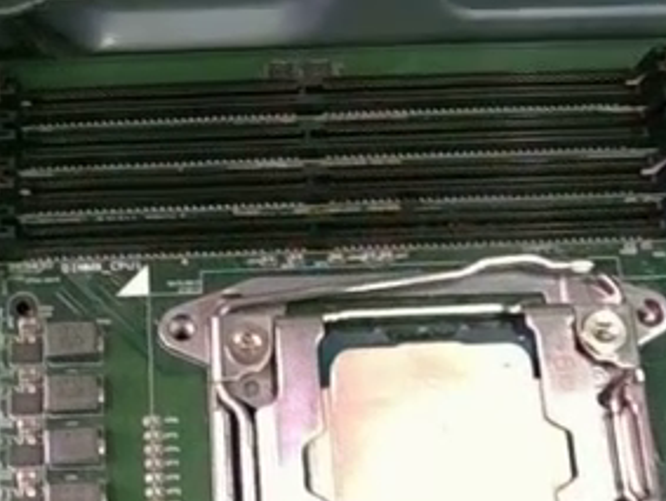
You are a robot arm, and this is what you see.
What's the camera depth reading for the point at column 445, row 205? Reply in plain English. Answer: 20.0 cm from the camera.
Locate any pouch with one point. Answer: I can't tell, because I don't see any pouch.
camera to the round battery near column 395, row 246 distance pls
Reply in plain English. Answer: The camera can't see the round battery from here.
How far would I have to move to get from the point at column 36, row 130 to the point at column 274, row 149 in a straight line? Reply in plain English. Answer: Estimated: 5.0 cm.
